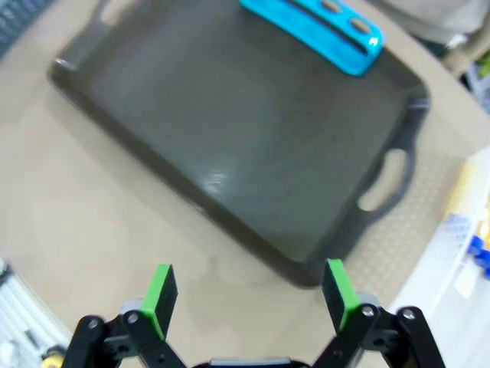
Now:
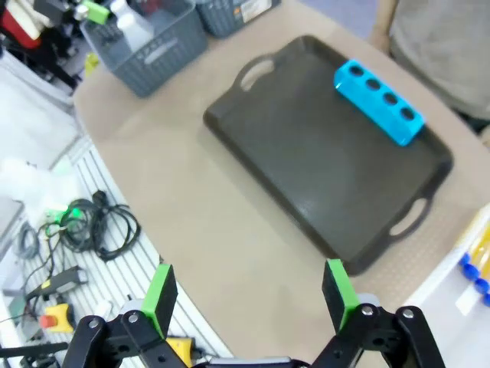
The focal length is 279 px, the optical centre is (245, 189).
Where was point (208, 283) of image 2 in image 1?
hidden
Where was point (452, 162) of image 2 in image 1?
[429, 96]
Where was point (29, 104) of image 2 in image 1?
out of view
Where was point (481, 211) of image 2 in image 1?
[471, 160]
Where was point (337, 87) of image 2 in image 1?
[243, 3]
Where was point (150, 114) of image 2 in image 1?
out of view
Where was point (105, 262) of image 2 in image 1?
out of view
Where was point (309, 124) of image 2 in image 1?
[207, 56]
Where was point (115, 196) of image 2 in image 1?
out of view
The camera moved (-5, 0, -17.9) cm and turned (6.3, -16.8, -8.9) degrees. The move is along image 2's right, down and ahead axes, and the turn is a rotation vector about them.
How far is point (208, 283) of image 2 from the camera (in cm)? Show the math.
Same point in image 1: hidden, so can't triangulate
Depth ~ 44.7 cm
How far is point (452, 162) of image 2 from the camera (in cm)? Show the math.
Same point in image 1: (429, 96)
Lens distortion: too large to triangulate
Depth ~ 37.8 cm
